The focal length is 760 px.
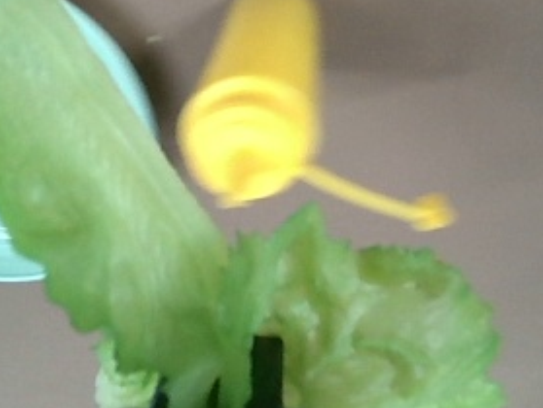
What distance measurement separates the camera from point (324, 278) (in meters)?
0.164

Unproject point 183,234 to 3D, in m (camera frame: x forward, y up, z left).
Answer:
(0.152, -0.006, 0.017)

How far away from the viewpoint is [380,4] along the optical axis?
383 millimetres

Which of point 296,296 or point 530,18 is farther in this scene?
point 530,18

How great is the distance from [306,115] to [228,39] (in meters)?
0.065

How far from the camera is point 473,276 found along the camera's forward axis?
475mm

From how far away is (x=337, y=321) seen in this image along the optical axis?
0.163 meters

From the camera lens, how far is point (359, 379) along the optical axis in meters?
0.167

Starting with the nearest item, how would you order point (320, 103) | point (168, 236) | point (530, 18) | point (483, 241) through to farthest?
point (168, 236) → point (530, 18) → point (320, 103) → point (483, 241)

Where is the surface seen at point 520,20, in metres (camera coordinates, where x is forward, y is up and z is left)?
(0.381, 0.096, -0.130)

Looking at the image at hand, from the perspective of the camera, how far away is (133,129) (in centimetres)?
14.6

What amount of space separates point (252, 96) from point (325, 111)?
0.160m

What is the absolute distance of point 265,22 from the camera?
32.5cm

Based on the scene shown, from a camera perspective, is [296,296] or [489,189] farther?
[489,189]

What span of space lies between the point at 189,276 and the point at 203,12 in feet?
0.875

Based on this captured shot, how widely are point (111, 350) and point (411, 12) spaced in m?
0.279

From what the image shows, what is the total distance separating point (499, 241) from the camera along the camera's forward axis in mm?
458
